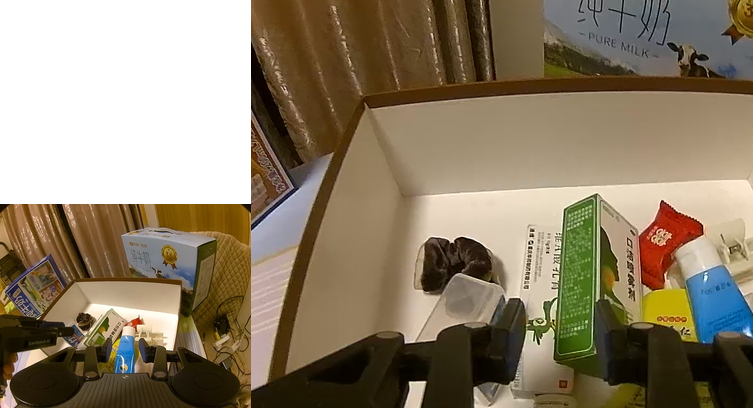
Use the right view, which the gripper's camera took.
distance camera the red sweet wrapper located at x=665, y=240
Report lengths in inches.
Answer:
11.1 inches
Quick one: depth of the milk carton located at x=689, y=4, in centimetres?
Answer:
27.7 centimetres
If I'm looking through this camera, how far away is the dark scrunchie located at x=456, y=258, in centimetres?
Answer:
28.6 centimetres
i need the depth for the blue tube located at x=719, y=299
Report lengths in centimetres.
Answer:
21.9 centimetres
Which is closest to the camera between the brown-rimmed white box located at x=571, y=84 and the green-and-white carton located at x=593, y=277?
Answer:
The green-and-white carton
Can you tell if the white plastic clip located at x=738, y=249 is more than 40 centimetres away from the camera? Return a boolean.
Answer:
False
